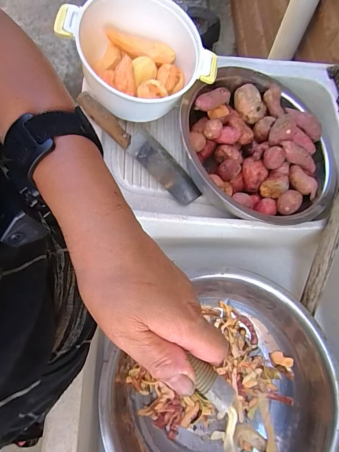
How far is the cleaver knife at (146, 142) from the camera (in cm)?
59.0
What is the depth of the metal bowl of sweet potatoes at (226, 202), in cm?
60.7
